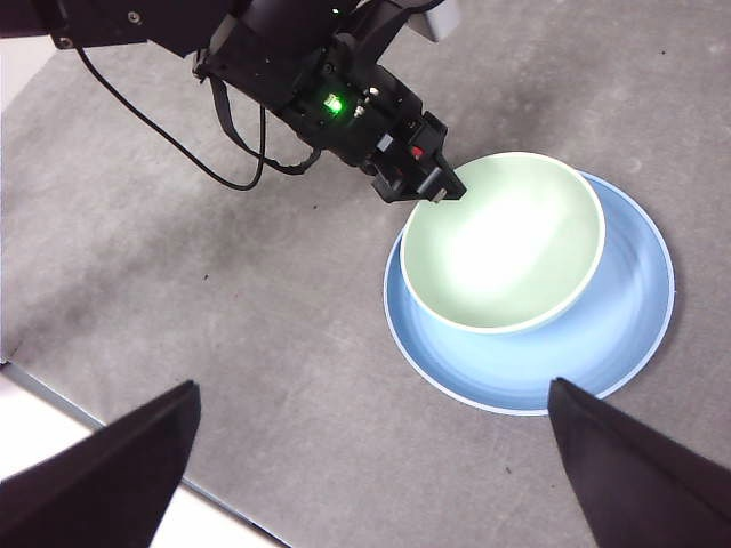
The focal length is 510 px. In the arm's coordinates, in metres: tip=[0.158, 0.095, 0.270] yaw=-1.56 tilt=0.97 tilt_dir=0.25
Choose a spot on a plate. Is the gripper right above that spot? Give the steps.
Plate: at (623, 330)
Where the gripper would land: (503, 519)
Error right in the picture ≈ 0.095 m
Error up in the picture ≈ 0.114 m
Picture right, in the arm's axes = (cos(yaw), sin(yaw)) = (cos(-1.56), sin(-1.56)) = (0.011, -1.000)
Picture up, in the arm's axes = (-sin(yaw), cos(yaw)) = (1.000, 0.011)
Move = error right × picture right + error up × picture up = 0.095 × (0.011, -1.000) + 0.114 × (1.000, 0.011) = (0.115, -0.094) m
New position = tip + move = (0.158, 0.095) + (0.115, -0.094) = (0.273, 0.001) m
Length of the move = √(0.115² + (-0.094)²) = 0.149 m
Lined up (within 0.02 m)? 0.149 ≥ 0.02, so no
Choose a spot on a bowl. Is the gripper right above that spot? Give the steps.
Bowl: at (501, 242)
Where the gripper would land: (503, 519)
Error right in the picture ≈ 0.026 m
Error up in the picture ≈ 0.191 m
Picture right, in the arm's axes = (cos(yaw), sin(yaw)) = (cos(-1.56), sin(-1.56)) = (0.011, -1.000)
Picture up, in the arm's axes = (-sin(yaw), cos(yaw)) = (1.000, 0.011)
Move = error right × picture right + error up × picture up = 0.026 × (0.011, -1.000) + 0.191 × (1.000, 0.011) = (0.191, -0.024) m
New position = tip + move = (0.158, 0.095) + (0.191, -0.024) = (0.349, 0.071) m
Length of the move = √(0.191² + (-0.024)²) = 0.193 m
Lined up (within 0.02 m)? 0.193 ≥ 0.02, so no
